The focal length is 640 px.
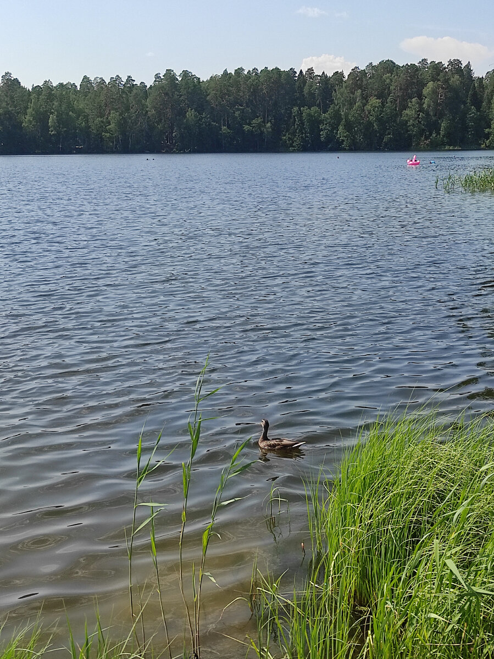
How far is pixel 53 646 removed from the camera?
4.23 m

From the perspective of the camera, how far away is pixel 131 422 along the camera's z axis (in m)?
7.95

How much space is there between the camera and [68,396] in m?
8.69

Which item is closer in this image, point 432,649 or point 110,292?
point 432,649

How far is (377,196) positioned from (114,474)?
33.6 m

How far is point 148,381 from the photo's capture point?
9219 millimetres

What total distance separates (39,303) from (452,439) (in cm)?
980

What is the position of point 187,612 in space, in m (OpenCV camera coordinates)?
(-0.37, 1.74, 3.97)

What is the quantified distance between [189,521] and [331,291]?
31.7ft

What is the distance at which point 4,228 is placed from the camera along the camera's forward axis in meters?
24.8

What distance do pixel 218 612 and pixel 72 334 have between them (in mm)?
7715

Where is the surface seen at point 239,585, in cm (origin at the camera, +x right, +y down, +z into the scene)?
(-6, 193, 484)

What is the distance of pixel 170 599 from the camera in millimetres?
4652

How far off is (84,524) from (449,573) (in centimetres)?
373

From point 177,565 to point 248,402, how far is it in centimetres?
362

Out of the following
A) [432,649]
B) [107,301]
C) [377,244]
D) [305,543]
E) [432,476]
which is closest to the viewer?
[432,649]

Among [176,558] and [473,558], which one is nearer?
[473,558]

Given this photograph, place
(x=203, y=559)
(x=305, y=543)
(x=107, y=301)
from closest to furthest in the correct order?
(x=203, y=559), (x=305, y=543), (x=107, y=301)

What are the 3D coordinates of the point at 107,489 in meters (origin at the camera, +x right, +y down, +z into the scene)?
(-1.38, 1.59, 6.41)

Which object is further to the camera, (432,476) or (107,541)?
(107,541)

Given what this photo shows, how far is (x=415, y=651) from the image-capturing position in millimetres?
3078

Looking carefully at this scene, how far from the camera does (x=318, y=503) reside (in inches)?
219

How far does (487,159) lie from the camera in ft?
241
